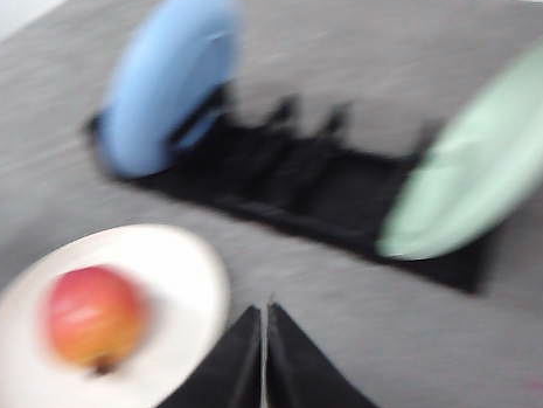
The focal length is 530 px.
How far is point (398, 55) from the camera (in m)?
0.668
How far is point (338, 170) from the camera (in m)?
0.529
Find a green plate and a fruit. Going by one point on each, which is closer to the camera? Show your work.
Green plate: pixel (484, 186), depth ≈ 30.7 cm
Fruit: pixel (95, 305), depth ≈ 38.0 cm
Comparison: 30.7 < 38.0
Closer: green plate
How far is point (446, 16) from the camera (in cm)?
71.2
